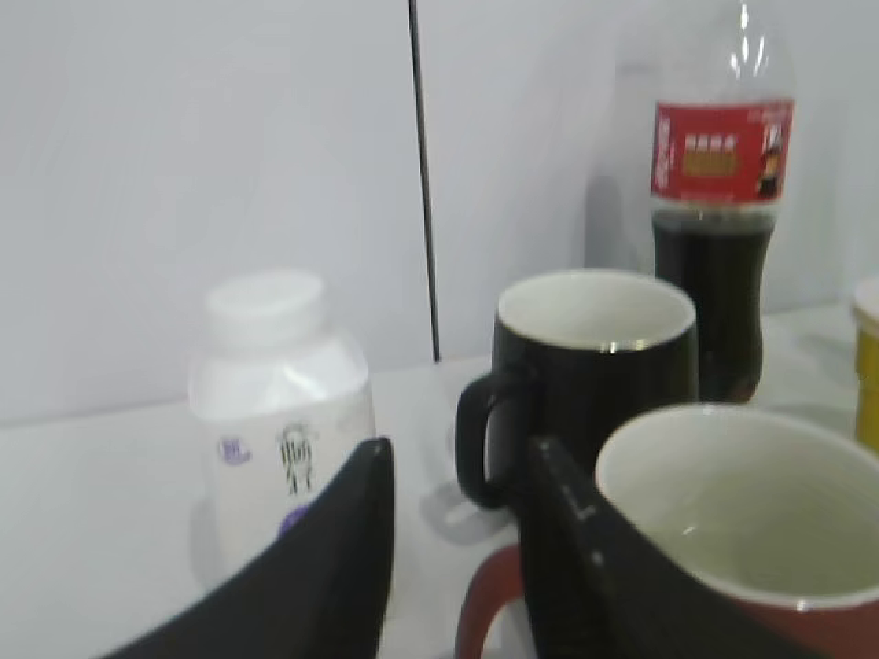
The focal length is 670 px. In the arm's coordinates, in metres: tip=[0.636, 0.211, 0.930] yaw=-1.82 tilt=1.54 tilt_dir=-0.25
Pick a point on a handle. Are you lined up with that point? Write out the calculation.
Handle: at (501, 385)
Where the gripper would land if lowered vertically: below the image
Offset right in the image ≈ 0.018 m
Offset up in the image ≈ 0.123 m
Image right, in the arm's axes = (cos(yaw), sin(yaw)) = (cos(-1.82), sin(-1.82)) = (-0.247, -0.969)
Image up, in the arm's axes = (-sin(yaw), cos(yaw)) = (0.969, -0.247)
Move = offset right × image right + offset up × image up = 0.018 × (-0.247, -0.969) + 0.123 × (0.969, -0.247) = (0.115, -0.048) m
Goal = tip + move = (0.636, 0.211) + (0.115, -0.048) = (0.751, 0.163) m
Distance to move = √(0.115² + (-0.048)²) = 0.125 m
Lined up (within 0.02 m)? 0.125 ≥ 0.02, so no
